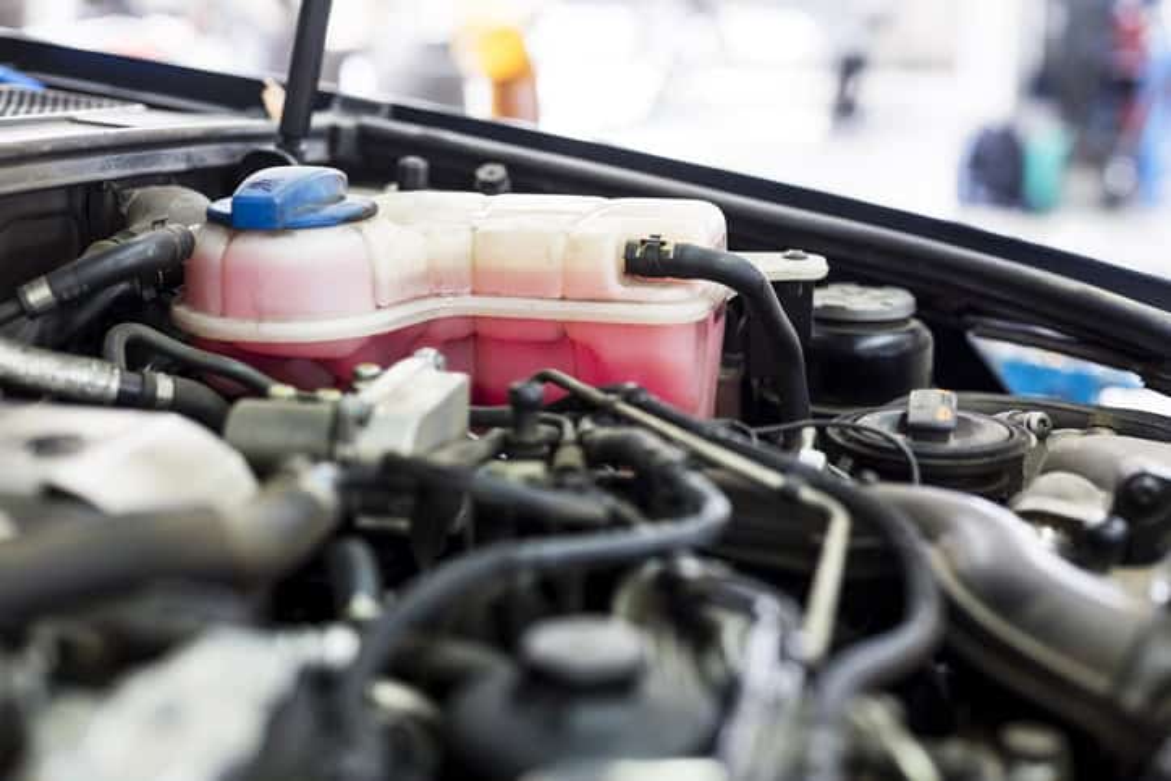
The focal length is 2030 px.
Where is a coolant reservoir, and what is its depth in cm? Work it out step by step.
Pixel: (450, 283)
Edge pixels: (188, 264), (722, 308)
Size in the image = sqrt((722 - 188)**2 + (308 - 264)**2) = 536 px
Physical size ~ 26.3 cm
Distance from the camera = focal length * physical size / size in the image = 2030 * 26.3 / 536 = 99.6 cm
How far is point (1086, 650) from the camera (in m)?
0.757
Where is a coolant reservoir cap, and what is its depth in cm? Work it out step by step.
Pixel: (291, 201)
Edge pixels: (207, 207), (372, 201)
Size in the image = sqrt((372 - 207)**2 + (207 - 201)**2) = 165 px
Physical size ~ 7.9 cm
Distance from the camera = focal length * physical size / size in the image = 2030 * 7.9 / 165 = 97.2 cm
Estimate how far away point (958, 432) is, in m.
0.975
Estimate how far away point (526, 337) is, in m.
1.014
